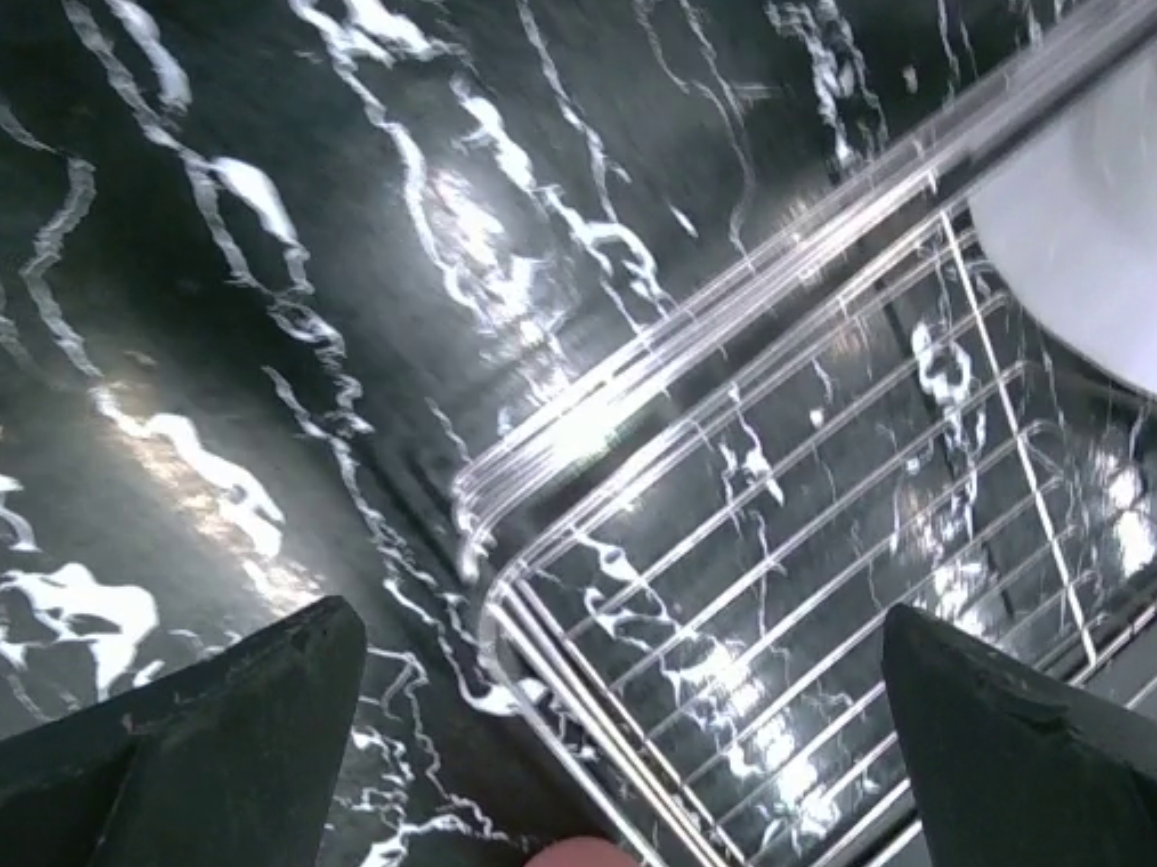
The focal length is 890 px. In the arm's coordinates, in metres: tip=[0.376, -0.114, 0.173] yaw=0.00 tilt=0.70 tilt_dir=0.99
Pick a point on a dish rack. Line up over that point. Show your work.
Dish rack: at (850, 439)
Spot straight below the gripper: (426, 431)
Offset right in the picture ≈ 0.169 m
Offset up in the picture ≈ -0.016 m
Picture right, in the arm's axes = (cos(yaw), sin(yaw)) = (cos(0.00), sin(0.00)) = (1.000, 0.000)
Picture up, in the arm's axes = (-sin(yaw), cos(yaw)) = (0.000, 1.000)
Move = offset right · picture right + offset up · picture up = 0.169 · (1.000, 0.000) + (-0.016) · (0.000, 1.000) = (0.169, -0.016) m
Target = tip + move = (0.376, -0.114) + (0.169, -0.016) = (0.545, -0.130) m
Distance to move = √(0.169² + (-0.016)²) = 0.170 m
Already lined up (within 0.02 m)? 0.170 ≥ 0.02, so no
